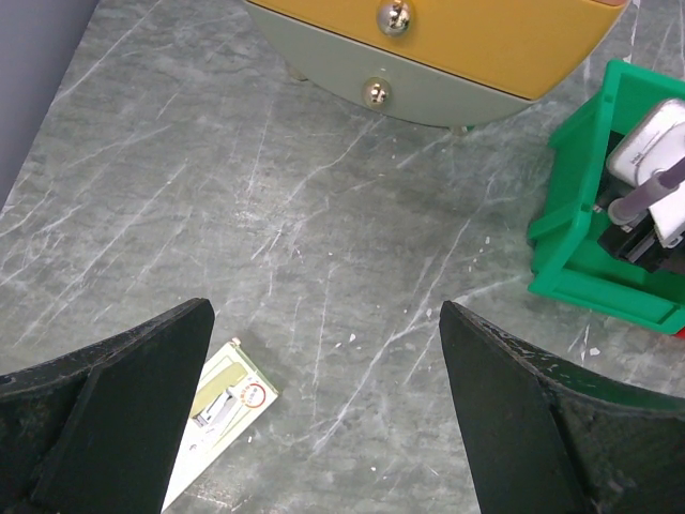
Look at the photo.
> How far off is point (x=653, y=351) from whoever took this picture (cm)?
35.4cm
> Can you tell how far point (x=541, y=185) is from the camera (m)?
0.377m
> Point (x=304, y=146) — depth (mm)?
372mm
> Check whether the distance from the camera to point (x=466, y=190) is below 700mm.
yes
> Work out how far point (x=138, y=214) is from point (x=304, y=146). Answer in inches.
6.0in
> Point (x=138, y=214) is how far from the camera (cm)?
35.3cm
